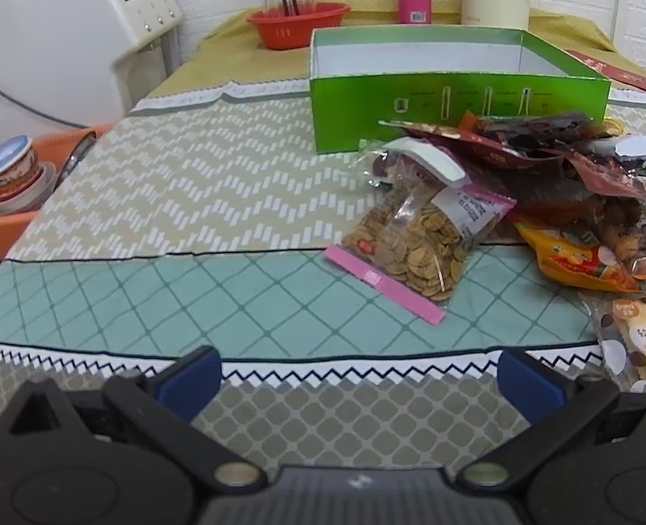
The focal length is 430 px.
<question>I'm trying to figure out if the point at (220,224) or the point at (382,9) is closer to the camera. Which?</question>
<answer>The point at (220,224)</answer>
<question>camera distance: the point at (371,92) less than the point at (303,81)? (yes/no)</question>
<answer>Yes</answer>
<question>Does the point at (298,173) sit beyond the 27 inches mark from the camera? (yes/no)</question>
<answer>No</answer>
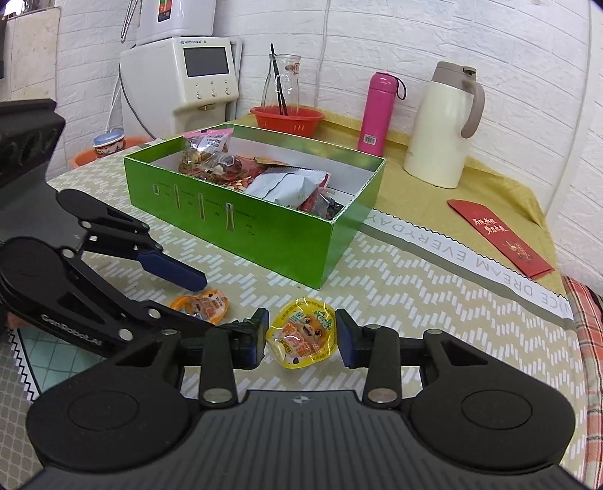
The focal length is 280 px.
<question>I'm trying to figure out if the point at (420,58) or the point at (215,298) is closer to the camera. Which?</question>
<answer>The point at (215,298)</answer>
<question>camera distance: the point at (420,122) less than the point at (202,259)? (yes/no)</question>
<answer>No</answer>
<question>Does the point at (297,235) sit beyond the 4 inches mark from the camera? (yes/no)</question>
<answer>Yes</answer>
